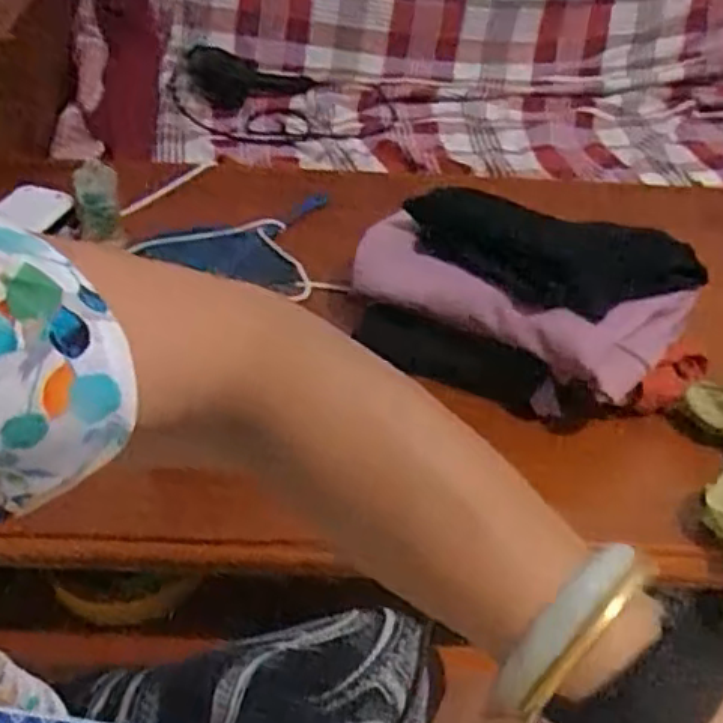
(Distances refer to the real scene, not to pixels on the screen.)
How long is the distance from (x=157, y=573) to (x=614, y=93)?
1.287 m

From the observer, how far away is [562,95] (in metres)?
1.548

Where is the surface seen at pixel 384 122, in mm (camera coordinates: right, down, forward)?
(37, -397, 1400)

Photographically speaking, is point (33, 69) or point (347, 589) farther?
point (33, 69)

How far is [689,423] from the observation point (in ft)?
2.632

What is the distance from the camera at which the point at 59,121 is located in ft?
4.463

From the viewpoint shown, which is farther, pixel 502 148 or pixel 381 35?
pixel 381 35

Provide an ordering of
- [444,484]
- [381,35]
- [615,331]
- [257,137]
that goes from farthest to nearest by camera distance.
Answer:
[381,35]
[257,137]
[615,331]
[444,484]

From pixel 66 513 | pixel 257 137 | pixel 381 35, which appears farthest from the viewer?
pixel 381 35

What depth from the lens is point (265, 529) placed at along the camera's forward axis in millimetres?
693

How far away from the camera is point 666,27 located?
1665 mm

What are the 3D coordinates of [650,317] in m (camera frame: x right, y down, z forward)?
(0.260, -0.039, 0.764)

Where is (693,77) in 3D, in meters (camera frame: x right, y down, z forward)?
(0.625, -0.534, 1.599)

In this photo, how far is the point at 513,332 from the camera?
2.579ft

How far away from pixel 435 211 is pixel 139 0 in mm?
806

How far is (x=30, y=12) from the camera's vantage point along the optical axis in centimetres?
145.2

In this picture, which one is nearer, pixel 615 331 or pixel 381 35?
pixel 615 331

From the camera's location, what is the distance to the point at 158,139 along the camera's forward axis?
1.312 meters

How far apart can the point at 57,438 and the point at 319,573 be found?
458mm

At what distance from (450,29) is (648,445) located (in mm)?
1078

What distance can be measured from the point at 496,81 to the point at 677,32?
0.384 meters

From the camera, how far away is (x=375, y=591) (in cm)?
69.3

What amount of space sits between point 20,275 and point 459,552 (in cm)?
16.2
